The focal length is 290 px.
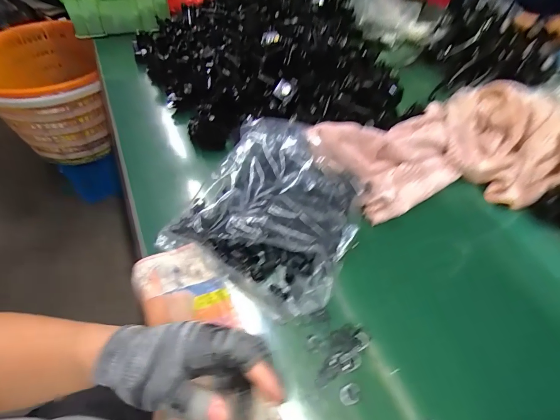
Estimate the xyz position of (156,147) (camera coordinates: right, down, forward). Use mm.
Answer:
(-402, -201, 943)

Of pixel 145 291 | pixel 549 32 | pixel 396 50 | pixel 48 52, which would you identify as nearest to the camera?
pixel 145 291

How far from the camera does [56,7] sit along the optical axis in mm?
1556

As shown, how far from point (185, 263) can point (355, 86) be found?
478 mm

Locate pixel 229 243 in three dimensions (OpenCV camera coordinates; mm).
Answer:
(-74, 50, 421)

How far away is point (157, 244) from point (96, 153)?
2.958ft

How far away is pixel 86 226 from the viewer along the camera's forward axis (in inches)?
55.33

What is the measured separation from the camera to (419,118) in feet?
1.87

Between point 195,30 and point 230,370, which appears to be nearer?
point 230,370

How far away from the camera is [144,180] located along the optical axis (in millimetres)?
1027

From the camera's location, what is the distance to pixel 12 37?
4.119 ft

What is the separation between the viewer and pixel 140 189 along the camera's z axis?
1051mm

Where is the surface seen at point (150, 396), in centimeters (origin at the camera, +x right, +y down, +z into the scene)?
(-10.0, 14.3, 21.7)

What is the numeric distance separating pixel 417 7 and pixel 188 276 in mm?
1058

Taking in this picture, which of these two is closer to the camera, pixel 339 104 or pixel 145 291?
pixel 145 291

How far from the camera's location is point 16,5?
1.79m

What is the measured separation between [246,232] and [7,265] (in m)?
1.67

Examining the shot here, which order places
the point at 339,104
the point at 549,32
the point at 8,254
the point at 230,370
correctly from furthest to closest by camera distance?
the point at 8,254 → the point at 549,32 → the point at 339,104 → the point at 230,370

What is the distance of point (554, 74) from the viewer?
0.73 metres

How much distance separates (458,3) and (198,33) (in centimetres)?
75.4

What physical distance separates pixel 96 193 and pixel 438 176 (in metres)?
1.37

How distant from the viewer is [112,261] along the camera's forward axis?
1.42 meters

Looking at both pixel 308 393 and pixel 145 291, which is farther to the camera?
pixel 145 291
